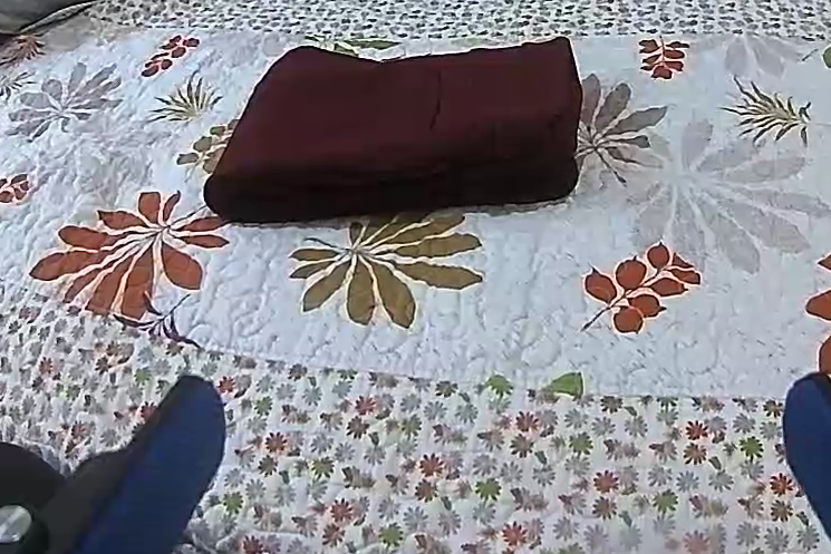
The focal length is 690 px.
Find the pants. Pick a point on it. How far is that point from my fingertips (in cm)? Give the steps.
Where the fingertips would meet: pixel (511, 385), depth ≈ 12.9 cm
Pants: pixel (407, 129), depth ≈ 61.1 cm
Forward = object depth - fingertip depth = 61.1 - 12.9 = 48.2 cm
Right of the fingertips ≈ -8.9 cm
Down from the fingertips ≈ -9.6 cm
Total distance = √(forward² + right² + down²) = √(48.2² + (-8.9)² + (-9.6)²) = 49.9 cm
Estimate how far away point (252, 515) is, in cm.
38.6
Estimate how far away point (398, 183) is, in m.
0.584
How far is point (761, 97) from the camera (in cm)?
66.7
